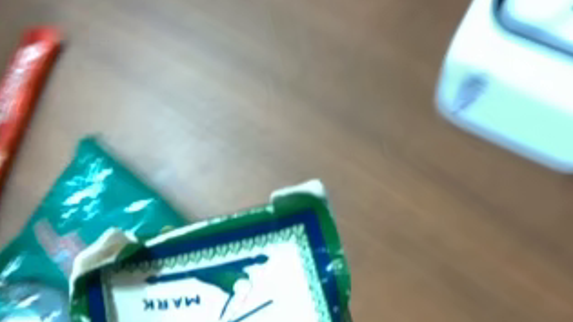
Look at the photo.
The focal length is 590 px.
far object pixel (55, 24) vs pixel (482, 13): pixel (55, 24)
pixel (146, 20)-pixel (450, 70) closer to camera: pixel (450, 70)
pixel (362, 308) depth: 32 cm
